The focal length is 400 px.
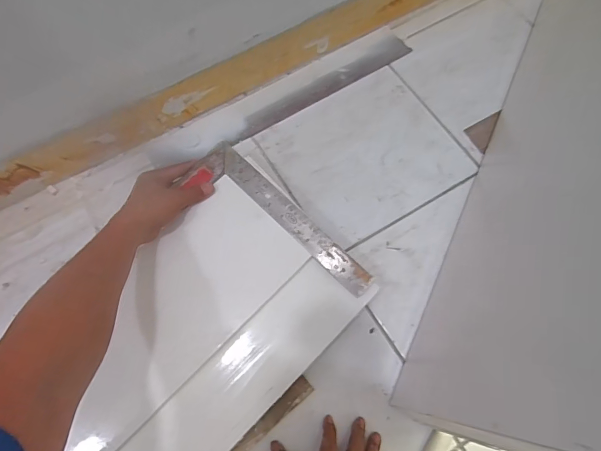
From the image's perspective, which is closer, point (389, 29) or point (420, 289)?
point (420, 289)

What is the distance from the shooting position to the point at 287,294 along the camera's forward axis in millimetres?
532

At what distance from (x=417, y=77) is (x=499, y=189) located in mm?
267

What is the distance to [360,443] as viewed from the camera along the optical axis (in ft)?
1.647

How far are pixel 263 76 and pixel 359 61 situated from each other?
0.602 feet

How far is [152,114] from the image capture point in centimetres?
61.7

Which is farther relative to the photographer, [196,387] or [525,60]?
[525,60]

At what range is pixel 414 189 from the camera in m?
0.658

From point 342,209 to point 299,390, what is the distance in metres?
0.279

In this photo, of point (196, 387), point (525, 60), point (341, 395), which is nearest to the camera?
point (196, 387)

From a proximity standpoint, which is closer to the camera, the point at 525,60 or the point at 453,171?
the point at 453,171

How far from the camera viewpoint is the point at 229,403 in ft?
1.626

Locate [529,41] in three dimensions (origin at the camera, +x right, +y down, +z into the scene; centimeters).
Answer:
(42.5, -34.3, 76.4)

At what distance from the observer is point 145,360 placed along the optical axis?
491 millimetres

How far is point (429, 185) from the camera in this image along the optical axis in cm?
66.2

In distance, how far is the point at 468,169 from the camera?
2.197 feet

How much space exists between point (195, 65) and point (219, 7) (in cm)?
9.1

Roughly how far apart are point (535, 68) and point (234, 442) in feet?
2.550

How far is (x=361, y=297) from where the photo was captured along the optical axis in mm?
535

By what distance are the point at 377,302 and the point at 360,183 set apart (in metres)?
0.194

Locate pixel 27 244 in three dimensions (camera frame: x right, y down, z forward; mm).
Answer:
(-424, 30, 590)

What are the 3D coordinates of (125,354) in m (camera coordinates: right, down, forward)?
(-0.222, 0.163, 0.488)

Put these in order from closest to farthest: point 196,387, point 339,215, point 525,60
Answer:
point 196,387, point 339,215, point 525,60
